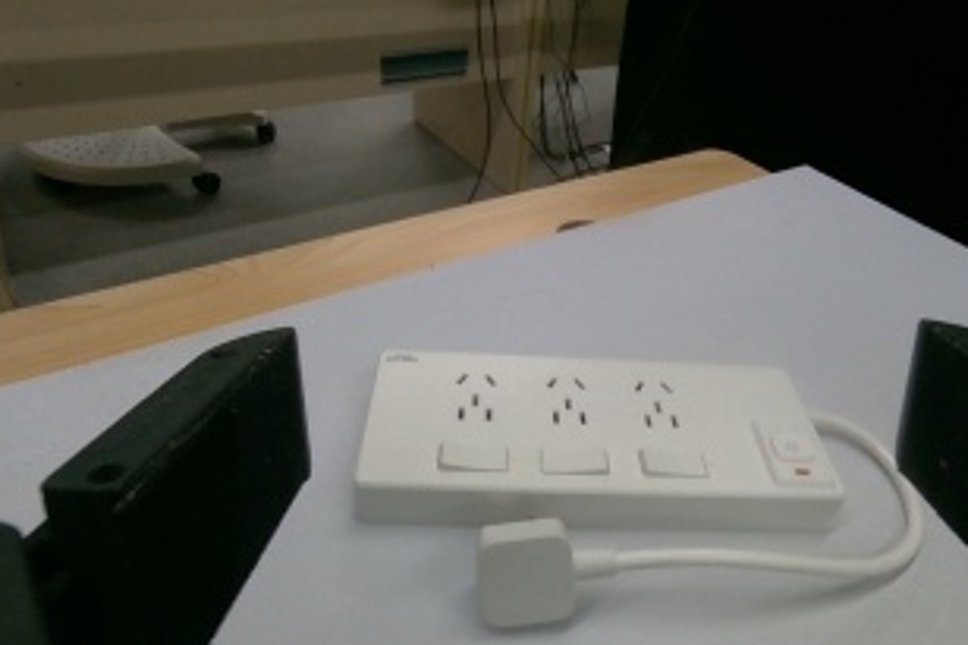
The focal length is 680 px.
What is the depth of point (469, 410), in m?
0.314
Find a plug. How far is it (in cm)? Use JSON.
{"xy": [523, 558], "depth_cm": 24.7}
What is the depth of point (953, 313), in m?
0.461
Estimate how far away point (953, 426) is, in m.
0.086
